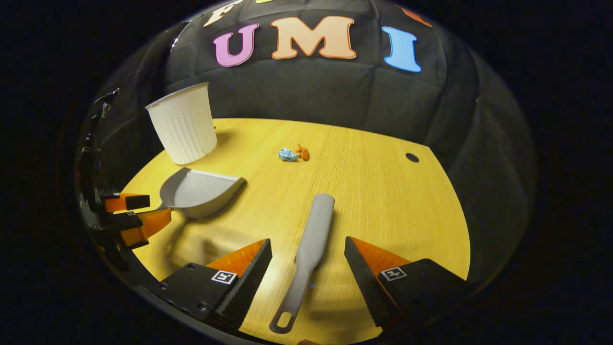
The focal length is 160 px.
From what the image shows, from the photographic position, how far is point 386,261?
0.084 metres

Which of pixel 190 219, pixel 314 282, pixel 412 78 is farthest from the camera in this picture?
pixel 412 78

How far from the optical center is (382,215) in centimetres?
27.1

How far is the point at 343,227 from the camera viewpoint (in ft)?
0.824

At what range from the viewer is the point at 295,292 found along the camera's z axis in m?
0.125

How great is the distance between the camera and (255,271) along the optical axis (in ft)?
0.279

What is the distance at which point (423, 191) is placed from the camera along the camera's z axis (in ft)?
1.053

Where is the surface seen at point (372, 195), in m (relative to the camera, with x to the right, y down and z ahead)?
(0.143, 0.047, 0.311)

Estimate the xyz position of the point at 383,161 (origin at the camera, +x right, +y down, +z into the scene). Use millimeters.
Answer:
(225, -51, 413)

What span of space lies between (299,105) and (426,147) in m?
0.588

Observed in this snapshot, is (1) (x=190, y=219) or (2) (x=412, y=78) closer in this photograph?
(1) (x=190, y=219)

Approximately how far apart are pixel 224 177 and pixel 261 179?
96 millimetres

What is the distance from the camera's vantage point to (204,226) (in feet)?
0.760

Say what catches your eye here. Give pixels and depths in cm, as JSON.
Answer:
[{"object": "grey broom", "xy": [309, 244], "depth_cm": 17.8}, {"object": "dustpan", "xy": [200, 191], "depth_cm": 29.3}, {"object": "white ribbed garbage bin", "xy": [183, 123], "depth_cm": 27.7}]

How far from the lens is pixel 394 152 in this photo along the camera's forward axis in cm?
45.7

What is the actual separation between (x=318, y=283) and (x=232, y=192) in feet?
0.813

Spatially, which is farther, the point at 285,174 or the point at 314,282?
the point at 285,174

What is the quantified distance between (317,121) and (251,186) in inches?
16.35
